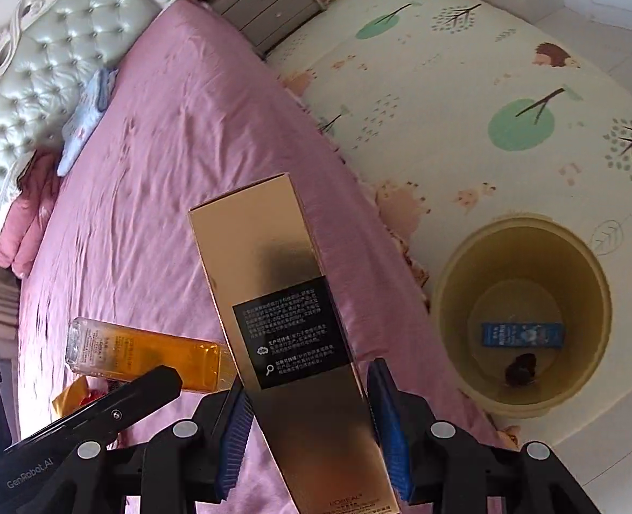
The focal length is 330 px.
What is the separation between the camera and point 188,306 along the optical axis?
36.8cm

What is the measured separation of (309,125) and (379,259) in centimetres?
37.8

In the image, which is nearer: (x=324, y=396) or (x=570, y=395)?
(x=324, y=396)

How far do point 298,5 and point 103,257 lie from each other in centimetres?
146.4

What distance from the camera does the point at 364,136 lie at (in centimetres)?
95.9

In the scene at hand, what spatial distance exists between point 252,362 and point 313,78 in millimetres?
1308

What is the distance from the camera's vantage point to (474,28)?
0.856 m

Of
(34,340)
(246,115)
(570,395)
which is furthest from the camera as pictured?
(34,340)

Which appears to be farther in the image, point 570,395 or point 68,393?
point 68,393

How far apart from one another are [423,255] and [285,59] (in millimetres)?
1147

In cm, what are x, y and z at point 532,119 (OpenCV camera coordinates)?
(57.3, -37.8, 68.8)

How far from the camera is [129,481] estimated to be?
0.057m

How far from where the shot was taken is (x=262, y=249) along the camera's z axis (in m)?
0.098

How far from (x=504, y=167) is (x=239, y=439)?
840 mm

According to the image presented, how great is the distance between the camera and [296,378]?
0.313 ft

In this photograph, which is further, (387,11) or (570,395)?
(387,11)

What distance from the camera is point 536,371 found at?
0.529m

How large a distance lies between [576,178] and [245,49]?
38.93 inches

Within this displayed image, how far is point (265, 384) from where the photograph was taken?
0.315ft

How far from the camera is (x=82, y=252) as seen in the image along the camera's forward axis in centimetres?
70.0

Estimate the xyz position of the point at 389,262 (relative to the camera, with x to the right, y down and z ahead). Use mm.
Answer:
(88, 5, 389)

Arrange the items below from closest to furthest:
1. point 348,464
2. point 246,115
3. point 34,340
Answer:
point 348,464
point 246,115
point 34,340

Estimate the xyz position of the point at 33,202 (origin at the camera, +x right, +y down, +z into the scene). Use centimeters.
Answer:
(-141.1, -31.3, 119.0)
